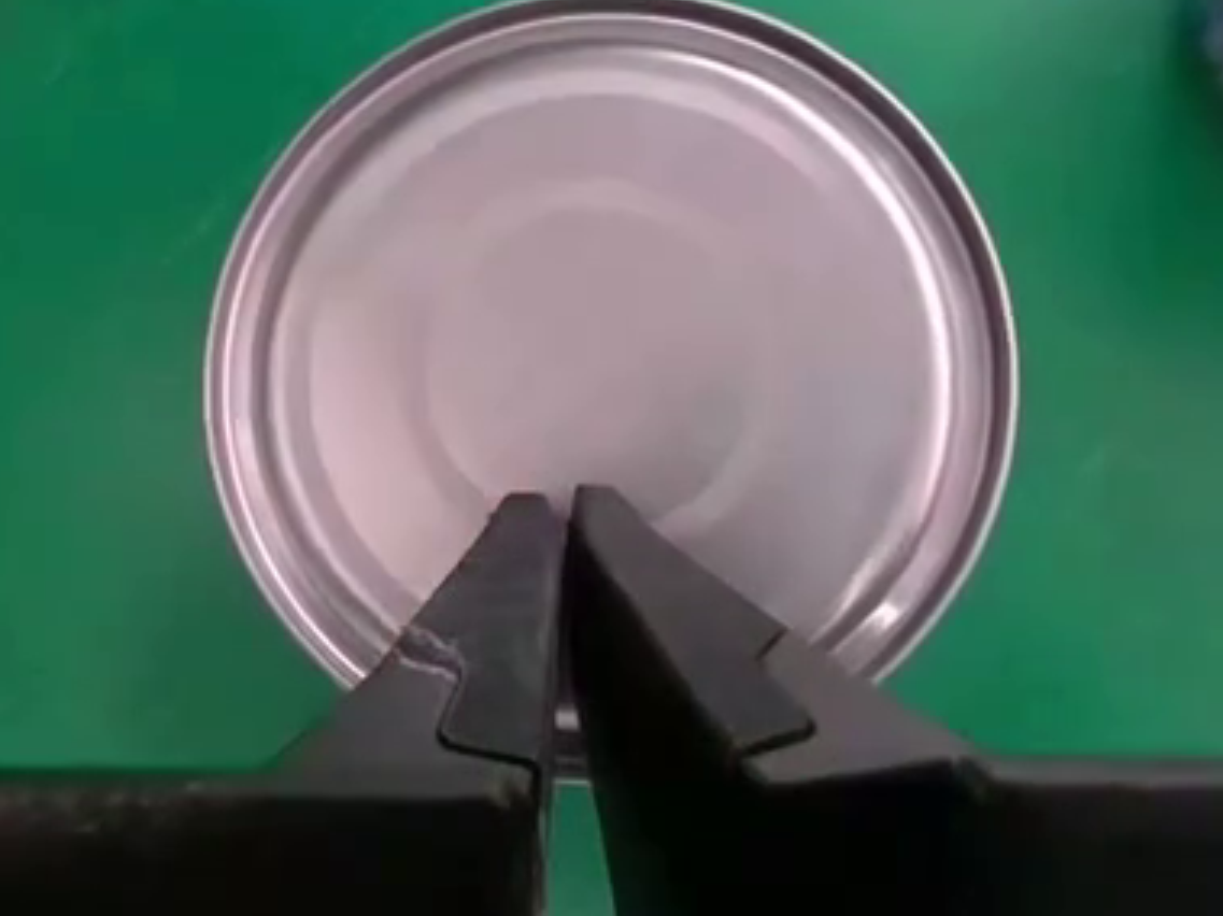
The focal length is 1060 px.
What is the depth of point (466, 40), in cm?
13.4
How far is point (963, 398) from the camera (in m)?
0.129
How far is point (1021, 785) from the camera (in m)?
0.035
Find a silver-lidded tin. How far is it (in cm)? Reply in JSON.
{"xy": [608, 266], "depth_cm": 13.3}
